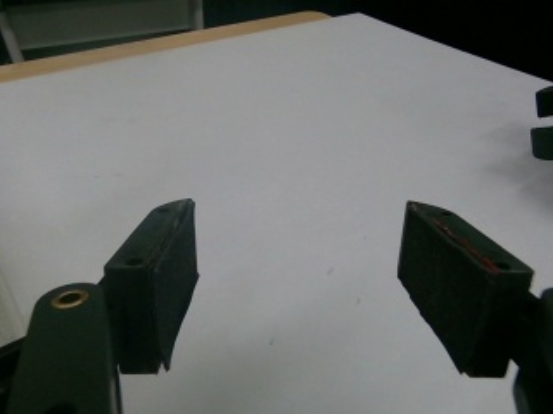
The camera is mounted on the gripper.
Question: Does the spot at pixel <298, 392> lie beyond 300 mm of the camera?
Answer: No

Question: how far apart the spot at pixel <336, 171> and the spot at pixel <417, 288>
Answer: Close to 184 mm.

Question: More than 140 mm between the camera and the spot at pixel <550, 92>?
Answer: Yes

Question: how far apart the spot at pixel <246, 47> and the spot at pixel <517, 307>
Answer: About 425 mm, straight-line.

Question: Let me know the depth of the spot at pixel <336, 171>.
Answer: The spot at pixel <336, 171> sits about 274 mm away.

Question: Camera-to-spot at pixel <417, 288> range?
Answer: Looks like 96 mm.

Question: i need the depth for the spot at pixel <517, 307>
Answer: 71 mm from the camera.

